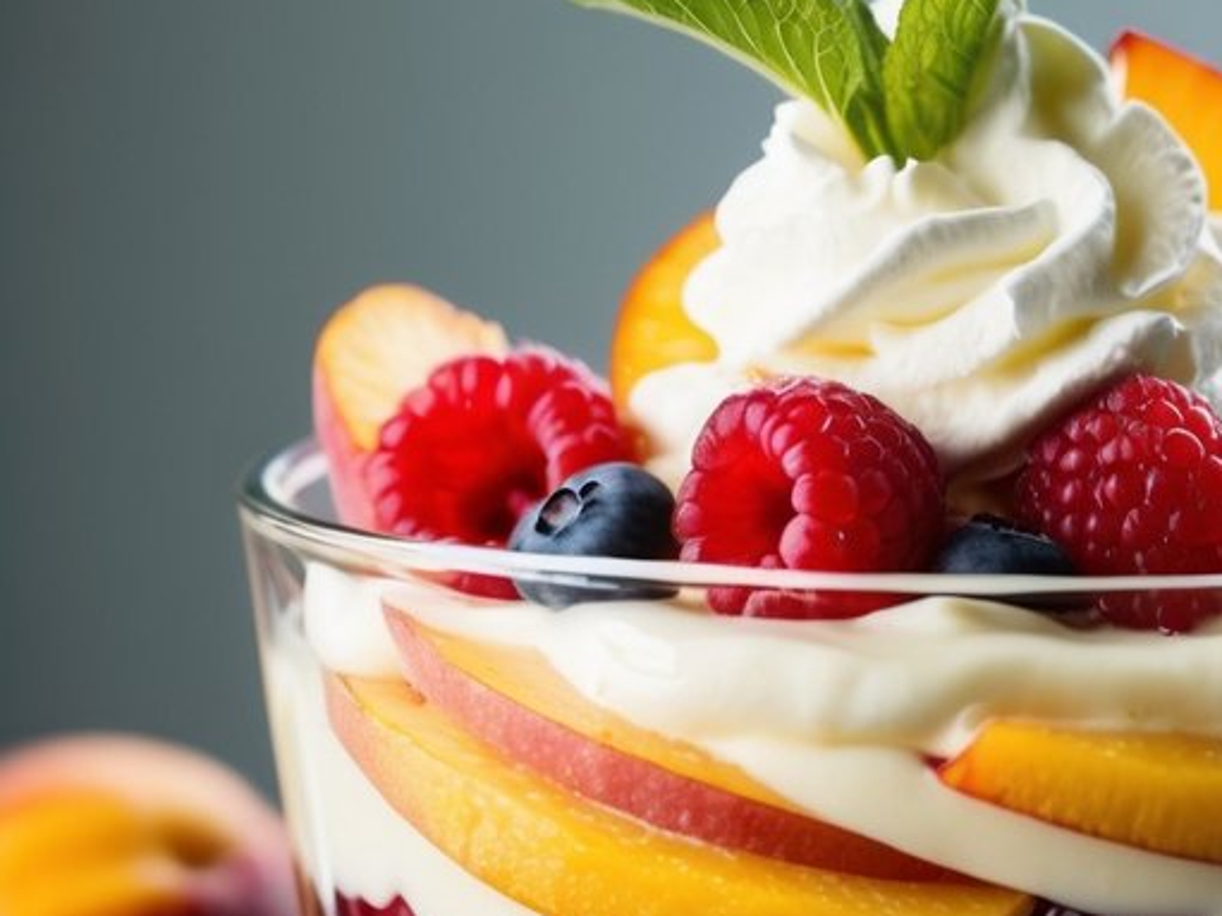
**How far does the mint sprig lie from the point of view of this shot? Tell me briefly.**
21.1 inches or so.

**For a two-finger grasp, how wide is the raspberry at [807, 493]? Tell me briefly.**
Around 0.9 inches across.

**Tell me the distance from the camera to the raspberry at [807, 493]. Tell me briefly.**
That's 19.6 inches.

